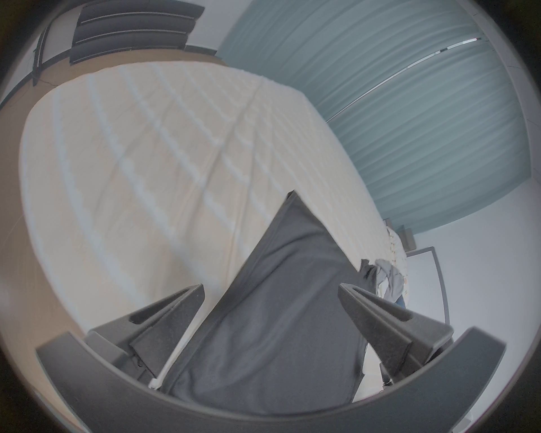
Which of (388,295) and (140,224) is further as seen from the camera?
(388,295)

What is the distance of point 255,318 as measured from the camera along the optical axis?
177 millimetres

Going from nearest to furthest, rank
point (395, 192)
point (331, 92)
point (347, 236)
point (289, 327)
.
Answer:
point (289, 327), point (347, 236), point (331, 92), point (395, 192)

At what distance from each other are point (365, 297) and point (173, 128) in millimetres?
304

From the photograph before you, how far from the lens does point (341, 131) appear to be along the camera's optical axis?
1201 mm

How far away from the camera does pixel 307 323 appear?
22.9 centimetres

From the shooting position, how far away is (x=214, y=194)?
20.3 centimetres

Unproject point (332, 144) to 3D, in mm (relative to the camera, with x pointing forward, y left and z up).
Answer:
(805, -383, 440)

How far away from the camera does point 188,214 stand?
17.1cm

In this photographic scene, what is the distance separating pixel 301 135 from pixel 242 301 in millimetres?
563

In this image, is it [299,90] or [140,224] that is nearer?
[140,224]

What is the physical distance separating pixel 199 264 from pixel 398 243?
1.61 metres

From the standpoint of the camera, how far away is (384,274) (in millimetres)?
577

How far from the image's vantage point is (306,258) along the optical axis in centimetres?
28.2

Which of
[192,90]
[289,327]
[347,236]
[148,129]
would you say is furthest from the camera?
[347,236]

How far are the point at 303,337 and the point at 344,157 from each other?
3.450 ft

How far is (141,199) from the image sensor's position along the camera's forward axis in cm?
13.7

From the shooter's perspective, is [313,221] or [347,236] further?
[347,236]

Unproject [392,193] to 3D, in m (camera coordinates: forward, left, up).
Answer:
(1.282, -1.316, 0.239)

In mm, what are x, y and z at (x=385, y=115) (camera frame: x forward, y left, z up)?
(920, -1028, 898)

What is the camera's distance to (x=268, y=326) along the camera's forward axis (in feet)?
0.60

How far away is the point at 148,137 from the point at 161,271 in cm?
18.5

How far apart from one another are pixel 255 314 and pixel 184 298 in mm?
147
